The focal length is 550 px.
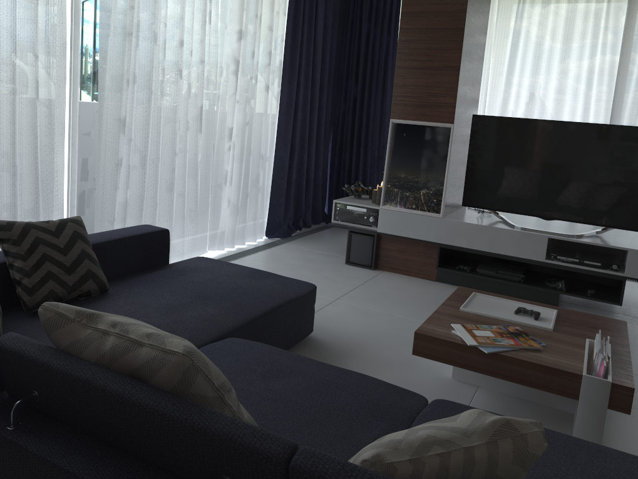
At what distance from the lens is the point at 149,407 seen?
44.5 inches

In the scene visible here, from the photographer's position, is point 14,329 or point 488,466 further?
point 14,329

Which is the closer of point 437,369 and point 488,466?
point 488,466

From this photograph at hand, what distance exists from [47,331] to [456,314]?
1.79 meters

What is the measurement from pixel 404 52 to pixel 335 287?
6.03 ft

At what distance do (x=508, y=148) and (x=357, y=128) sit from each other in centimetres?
214

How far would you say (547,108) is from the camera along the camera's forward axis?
16.7 ft

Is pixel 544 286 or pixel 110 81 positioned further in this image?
pixel 544 286

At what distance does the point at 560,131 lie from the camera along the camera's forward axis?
12.6 ft

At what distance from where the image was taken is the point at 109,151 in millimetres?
3380

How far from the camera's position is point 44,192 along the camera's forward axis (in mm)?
3106

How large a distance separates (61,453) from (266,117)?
12.6 ft

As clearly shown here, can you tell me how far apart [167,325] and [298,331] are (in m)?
0.83

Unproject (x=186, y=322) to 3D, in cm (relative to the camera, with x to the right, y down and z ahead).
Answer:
(-53, 33, 225)

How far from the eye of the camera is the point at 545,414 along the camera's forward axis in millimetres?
2457

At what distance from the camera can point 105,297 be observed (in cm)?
246

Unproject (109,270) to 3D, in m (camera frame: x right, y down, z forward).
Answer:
(-1.04, 0.15, 2.76)

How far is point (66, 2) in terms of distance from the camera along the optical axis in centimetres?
307

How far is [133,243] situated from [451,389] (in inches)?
67.7

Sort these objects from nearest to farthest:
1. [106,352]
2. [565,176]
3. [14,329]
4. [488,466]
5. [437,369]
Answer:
[488,466] < [106,352] < [14,329] < [437,369] < [565,176]

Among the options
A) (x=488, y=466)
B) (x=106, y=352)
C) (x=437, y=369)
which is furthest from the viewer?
(x=437, y=369)

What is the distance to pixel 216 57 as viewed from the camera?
160 inches

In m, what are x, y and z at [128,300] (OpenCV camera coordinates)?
(-0.82, 0.26, 2.41)
